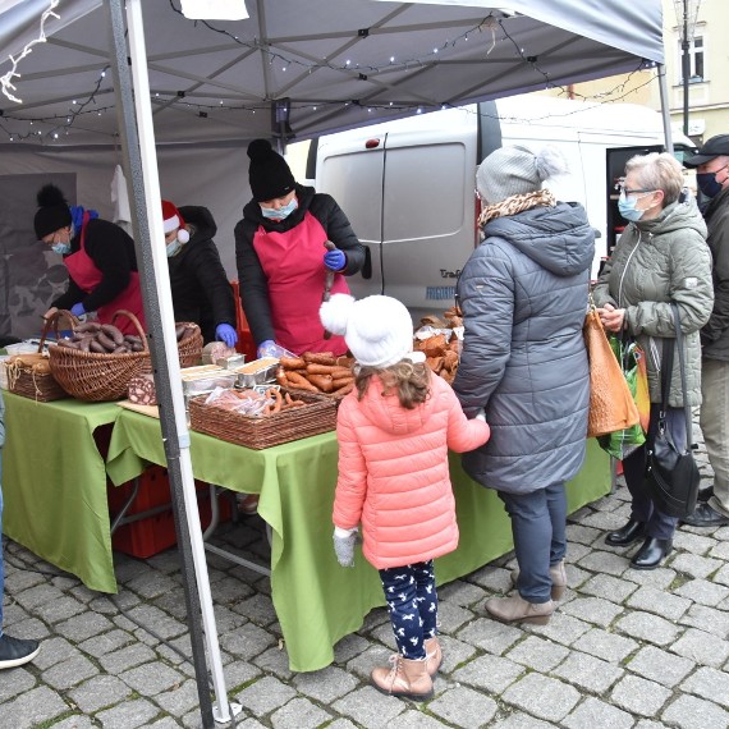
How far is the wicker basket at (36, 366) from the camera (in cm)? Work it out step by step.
Edge pixels: (49, 320), (48, 401)
True span ≈ 37.5 cm
Span in the image = √((49 − 48)² + (401 − 320)²) = 81 px
Focal length ≈ 800 px
Distance = focal length × true span / span in the image = 800 × 37.5 / 81 = 370.4 cm
